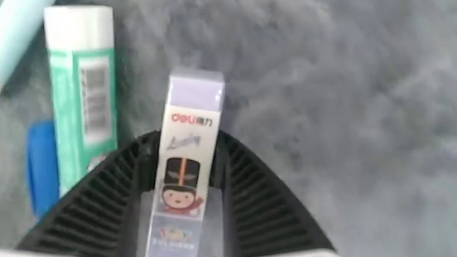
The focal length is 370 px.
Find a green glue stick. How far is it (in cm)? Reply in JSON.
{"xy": [79, 31], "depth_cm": 11.1}
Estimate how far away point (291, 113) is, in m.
0.134
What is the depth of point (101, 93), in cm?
11.9
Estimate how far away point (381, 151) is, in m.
0.136
